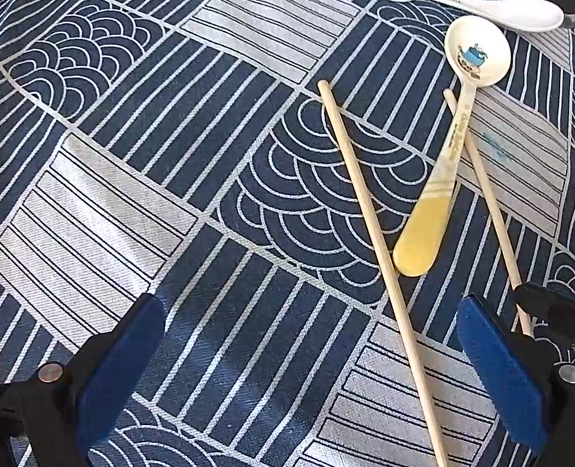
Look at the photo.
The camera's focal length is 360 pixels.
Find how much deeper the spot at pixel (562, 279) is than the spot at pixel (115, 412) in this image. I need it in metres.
about 0.072 m
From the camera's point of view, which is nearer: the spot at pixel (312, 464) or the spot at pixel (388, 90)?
the spot at pixel (312, 464)
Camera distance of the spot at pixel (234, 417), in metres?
about 0.119 m
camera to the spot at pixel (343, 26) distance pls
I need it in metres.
about 0.171 m
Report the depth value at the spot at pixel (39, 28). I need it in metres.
about 0.153 m
